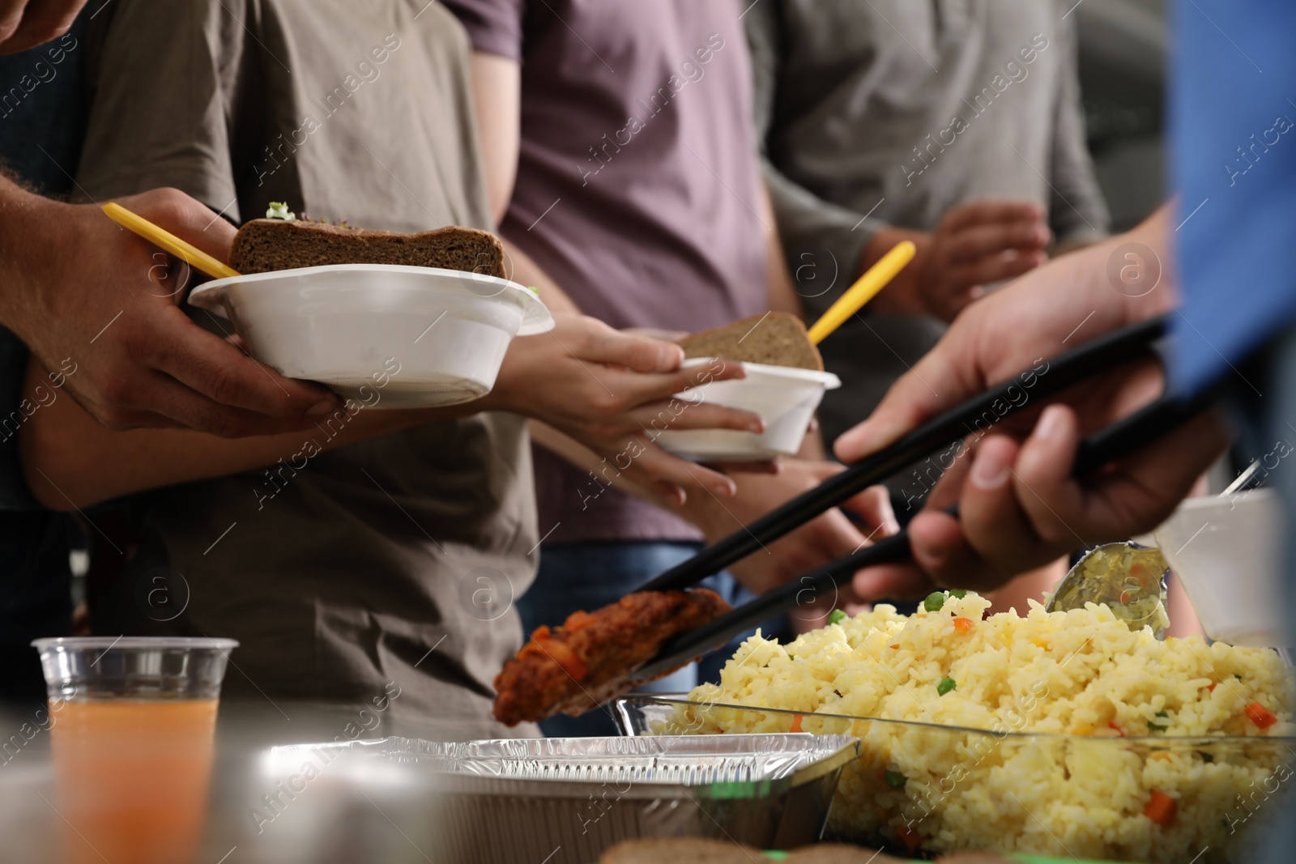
> Let me know the length of the white plastic bowl at (x=379, y=326). Tell me briefly.
The length of the white plastic bowl at (x=379, y=326) is about 13.5 cm.
> The slice of dark bread at (x=360, y=248) — how long is it? Tell me briefly.
The estimated length of the slice of dark bread at (x=360, y=248) is 10.4 cm.
> how wide the black serving tongs is? Tell me briefly.
A gripper closing on the black serving tongs needs an opening of about 4.7 cm.
> Find the depth of the black serving tongs. Tell me briefly.
Looking through the camera, the black serving tongs is about 68.4 cm away.
